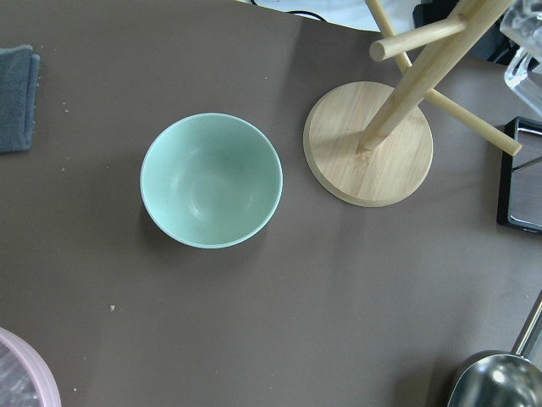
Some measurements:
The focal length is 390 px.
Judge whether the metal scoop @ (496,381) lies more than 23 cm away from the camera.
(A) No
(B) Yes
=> B
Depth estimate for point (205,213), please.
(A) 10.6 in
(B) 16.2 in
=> B
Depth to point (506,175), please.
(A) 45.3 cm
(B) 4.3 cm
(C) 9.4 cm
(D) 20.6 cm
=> A
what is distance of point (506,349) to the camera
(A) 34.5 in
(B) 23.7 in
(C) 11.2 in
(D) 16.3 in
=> D
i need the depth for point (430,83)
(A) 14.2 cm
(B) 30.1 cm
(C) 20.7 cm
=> B
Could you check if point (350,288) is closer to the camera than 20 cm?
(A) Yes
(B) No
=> B
